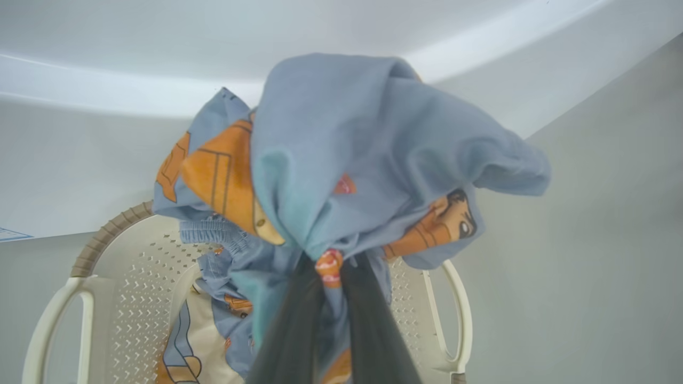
In this image, the depth of the spot at (x=425, y=350) is roughly 24 cm.
The spot at (x=514, y=237) sits 46 cm from the camera.
Of the pair the spot at (x=507, y=327) and the spot at (x=156, y=302), the one farther out is the spot at (x=507, y=327).
Comparing the spot at (x=596, y=29) with the spot at (x=518, y=271), the object at greater depth is the spot at (x=518, y=271).
The depth of the spot at (x=588, y=303) is 45 cm.
